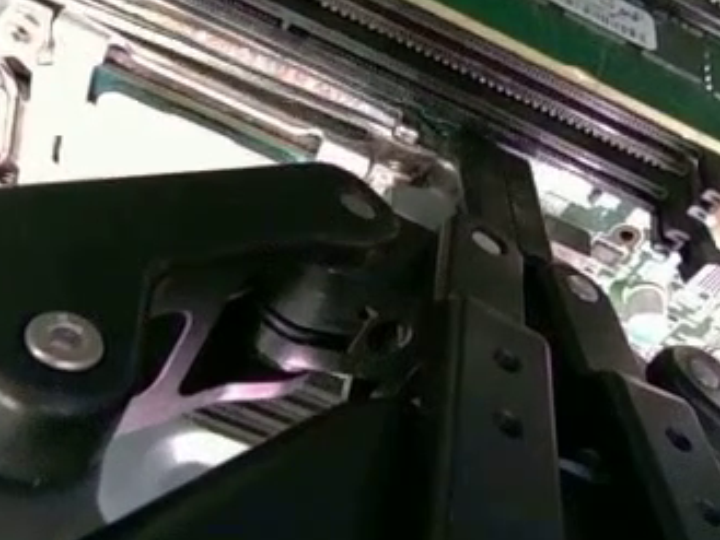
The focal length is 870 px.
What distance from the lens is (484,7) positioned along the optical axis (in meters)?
0.104

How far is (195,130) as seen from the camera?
0.158 m

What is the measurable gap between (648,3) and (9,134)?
0.395 feet

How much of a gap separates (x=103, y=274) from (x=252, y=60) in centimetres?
7.3

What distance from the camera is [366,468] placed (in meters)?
0.082

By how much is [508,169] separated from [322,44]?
0.037m

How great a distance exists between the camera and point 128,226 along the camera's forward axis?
0.092 metres

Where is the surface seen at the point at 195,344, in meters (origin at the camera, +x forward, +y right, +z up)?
(0.109, -0.020, -0.009)

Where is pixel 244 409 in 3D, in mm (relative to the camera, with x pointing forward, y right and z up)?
(232, -30, -37)

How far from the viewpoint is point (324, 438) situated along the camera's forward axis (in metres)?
0.083

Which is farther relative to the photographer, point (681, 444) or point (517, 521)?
point (681, 444)

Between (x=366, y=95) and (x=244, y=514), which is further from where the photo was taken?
(x=366, y=95)

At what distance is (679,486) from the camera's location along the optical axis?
0.085 meters

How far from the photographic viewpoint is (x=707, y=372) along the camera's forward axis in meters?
0.124

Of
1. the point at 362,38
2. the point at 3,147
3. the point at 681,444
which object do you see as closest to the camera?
the point at 681,444

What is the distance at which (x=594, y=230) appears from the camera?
0.538 feet

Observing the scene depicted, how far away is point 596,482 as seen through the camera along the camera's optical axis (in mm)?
93

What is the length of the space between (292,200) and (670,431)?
53 mm

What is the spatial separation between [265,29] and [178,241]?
0.202ft

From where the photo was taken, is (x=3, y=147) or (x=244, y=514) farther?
(x=3, y=147)

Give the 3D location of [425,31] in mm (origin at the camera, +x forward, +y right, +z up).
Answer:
(136, 11, 38)

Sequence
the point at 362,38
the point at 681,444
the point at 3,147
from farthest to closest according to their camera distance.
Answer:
the point at 3,147
the point at 362,38
the point at 681,444
